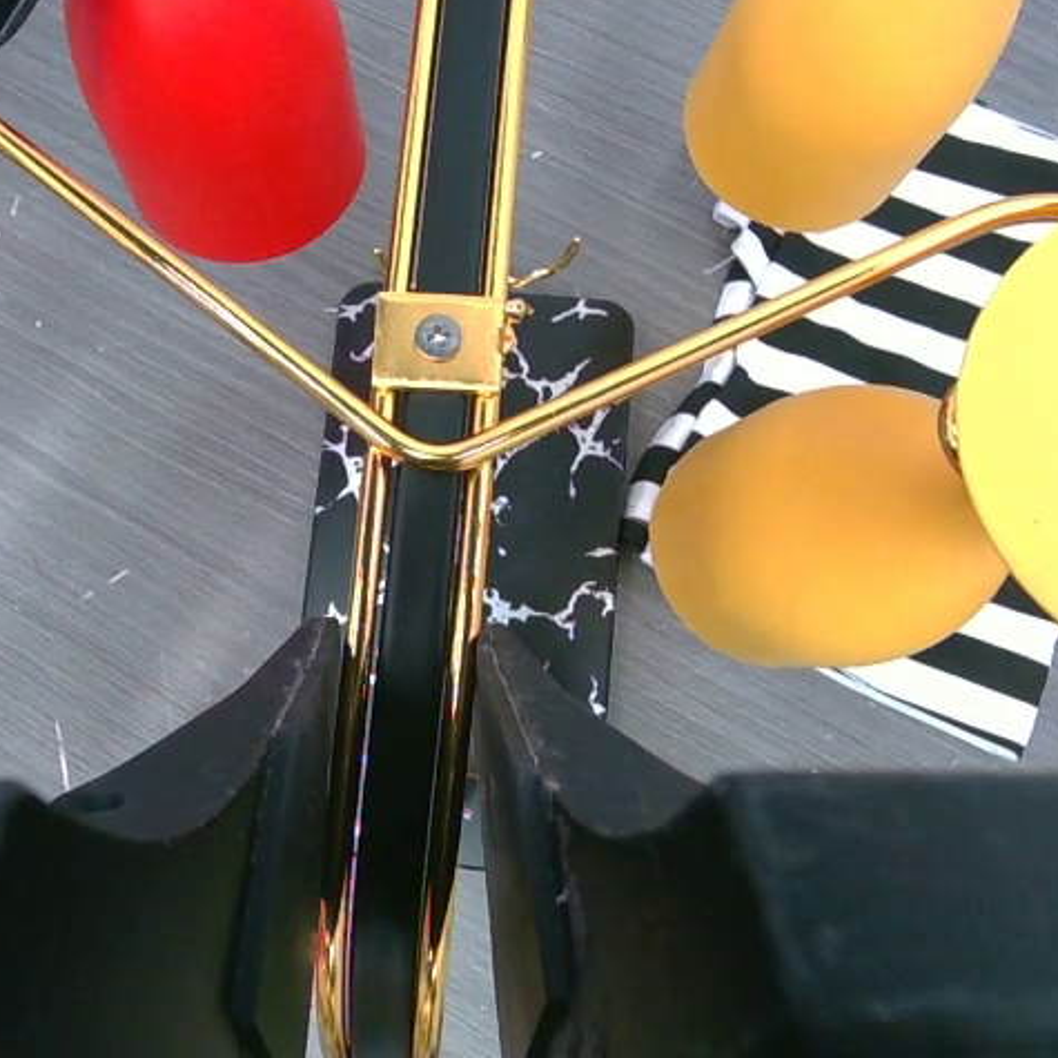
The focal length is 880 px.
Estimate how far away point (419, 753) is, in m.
0.133
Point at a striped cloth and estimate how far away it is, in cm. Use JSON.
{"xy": [985, 658], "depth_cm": 38.7}
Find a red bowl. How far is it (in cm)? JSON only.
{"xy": [217, 101], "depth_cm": 22.5}
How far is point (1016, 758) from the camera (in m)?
0.379
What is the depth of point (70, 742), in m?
0.412
